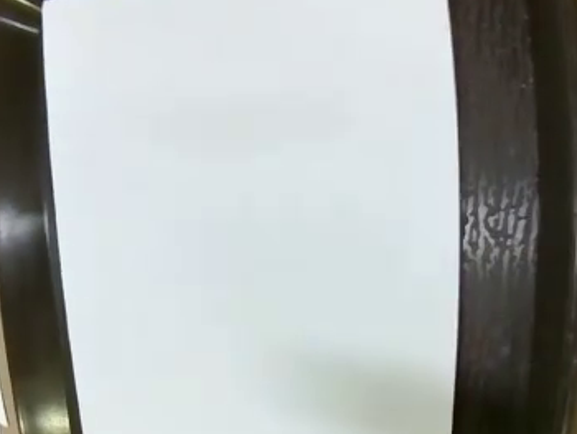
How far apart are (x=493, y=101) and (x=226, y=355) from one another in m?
0.135

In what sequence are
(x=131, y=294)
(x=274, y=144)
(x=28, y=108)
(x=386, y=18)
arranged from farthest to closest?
(x=28, y=108) → (x=131, y=294) → (x=274, y=144) → (x=386, y=18)

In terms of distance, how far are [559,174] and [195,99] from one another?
0.135 metres

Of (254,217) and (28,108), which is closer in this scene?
(254,217)

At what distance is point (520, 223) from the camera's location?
15.0 centimetres

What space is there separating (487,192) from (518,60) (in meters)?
0.036

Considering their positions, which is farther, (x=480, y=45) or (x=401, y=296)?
(x=401, y=296)

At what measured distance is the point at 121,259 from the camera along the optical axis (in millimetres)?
260

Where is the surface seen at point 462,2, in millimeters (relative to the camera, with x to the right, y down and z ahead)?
(48, -59, 153)

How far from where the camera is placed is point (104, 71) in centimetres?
25.6

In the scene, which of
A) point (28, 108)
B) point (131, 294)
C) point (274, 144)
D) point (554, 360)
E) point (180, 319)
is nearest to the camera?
point (554, 360)

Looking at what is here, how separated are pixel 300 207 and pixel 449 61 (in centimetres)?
6.8

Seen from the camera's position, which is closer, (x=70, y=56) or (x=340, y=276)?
(x=340, y=276)

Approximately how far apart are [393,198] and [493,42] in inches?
2.12

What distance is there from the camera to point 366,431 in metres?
0.184

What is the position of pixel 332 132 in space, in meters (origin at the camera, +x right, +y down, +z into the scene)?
(0.014, -0.026, 0.185)

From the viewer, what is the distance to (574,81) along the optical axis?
126mm

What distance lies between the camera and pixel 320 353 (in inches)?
7.65

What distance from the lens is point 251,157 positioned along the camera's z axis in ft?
0.678

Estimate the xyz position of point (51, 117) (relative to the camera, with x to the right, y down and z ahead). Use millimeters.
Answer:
(-121, -53, 289)

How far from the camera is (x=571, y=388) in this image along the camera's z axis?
130mm

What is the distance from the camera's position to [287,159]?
0.197 metres

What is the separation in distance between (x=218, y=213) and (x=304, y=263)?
0.138 feet
